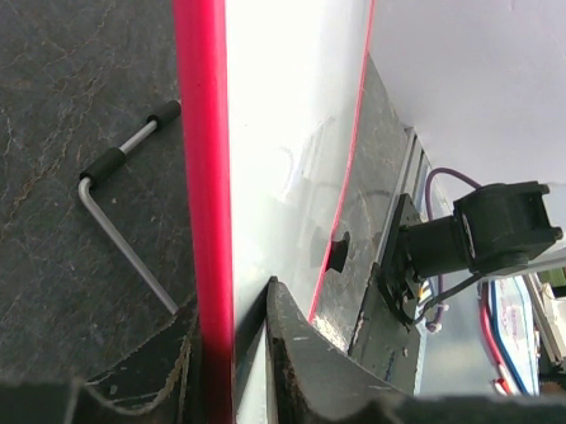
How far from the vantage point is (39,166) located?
0.694 ft

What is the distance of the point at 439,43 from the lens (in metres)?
0.75

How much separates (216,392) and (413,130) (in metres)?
0.77

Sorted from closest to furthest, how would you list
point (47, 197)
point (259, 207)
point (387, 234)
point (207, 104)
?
point (207, 104), point (259, 207), point (47, 197), point (387, 234)

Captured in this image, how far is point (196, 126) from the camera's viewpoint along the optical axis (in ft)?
0.24

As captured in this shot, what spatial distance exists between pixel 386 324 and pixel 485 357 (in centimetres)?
39.0

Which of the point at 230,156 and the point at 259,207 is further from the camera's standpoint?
the point at 259,207

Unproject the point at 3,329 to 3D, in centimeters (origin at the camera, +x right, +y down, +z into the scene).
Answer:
(-10.5, 4.4, 17.7)

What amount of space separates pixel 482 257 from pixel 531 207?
2.53 inches

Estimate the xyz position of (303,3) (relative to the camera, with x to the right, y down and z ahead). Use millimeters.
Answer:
(5, -54, 130)

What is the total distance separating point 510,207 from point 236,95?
47.4 centimetres

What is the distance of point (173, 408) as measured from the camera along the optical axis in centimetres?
6.8

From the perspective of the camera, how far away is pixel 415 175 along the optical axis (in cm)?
75.1

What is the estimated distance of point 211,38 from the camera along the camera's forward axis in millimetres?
67

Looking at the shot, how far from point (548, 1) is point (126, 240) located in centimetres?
68.0

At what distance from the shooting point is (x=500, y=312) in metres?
0.90

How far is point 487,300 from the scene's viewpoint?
2.875 feet

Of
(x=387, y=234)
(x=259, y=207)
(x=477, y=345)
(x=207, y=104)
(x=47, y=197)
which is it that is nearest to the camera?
(x=207, y=104)

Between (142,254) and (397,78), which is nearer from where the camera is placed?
(142,254)

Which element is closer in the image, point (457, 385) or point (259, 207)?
point (259, 207)

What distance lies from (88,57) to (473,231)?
0.40 meters

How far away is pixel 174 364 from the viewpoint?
8.5 cm

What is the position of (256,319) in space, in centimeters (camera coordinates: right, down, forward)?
(-0.7, 2.9, 13.3)
